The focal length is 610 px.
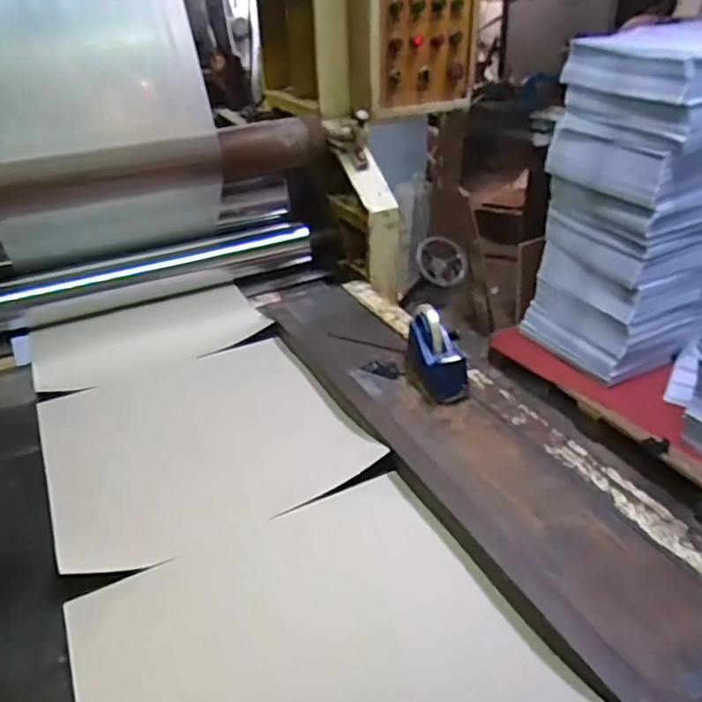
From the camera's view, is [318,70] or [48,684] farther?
[318,70]

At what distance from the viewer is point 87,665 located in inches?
26.06

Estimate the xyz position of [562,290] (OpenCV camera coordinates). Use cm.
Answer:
(82.7, -23.7, 239.1)

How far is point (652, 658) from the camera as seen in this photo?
2.113 feet

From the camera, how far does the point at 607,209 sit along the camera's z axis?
205.9 centimetres

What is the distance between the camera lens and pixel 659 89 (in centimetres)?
180.2

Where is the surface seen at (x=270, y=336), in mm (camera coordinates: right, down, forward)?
(-161, -29, 1216)

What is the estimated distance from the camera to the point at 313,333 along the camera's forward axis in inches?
46.93

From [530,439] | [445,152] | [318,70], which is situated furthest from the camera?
[445,152]

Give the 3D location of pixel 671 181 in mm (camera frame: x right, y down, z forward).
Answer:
(990, -524, 1887)

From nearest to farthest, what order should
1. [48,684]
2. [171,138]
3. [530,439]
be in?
1. [48,684]
2. [530,439]
3. [171,138]

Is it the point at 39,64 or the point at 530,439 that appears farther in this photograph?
the point at 39,64

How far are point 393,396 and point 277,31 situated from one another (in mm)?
1073

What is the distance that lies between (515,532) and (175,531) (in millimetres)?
440

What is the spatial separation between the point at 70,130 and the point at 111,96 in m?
0.10

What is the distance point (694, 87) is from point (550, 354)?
1.10 metres

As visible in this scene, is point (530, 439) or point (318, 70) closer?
point (530, 439)

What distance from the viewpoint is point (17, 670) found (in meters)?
0.63

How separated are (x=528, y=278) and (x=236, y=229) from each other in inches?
59.89

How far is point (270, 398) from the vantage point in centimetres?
104.2

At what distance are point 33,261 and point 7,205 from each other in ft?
0.48

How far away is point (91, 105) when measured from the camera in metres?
1.15

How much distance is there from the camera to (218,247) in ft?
4.76
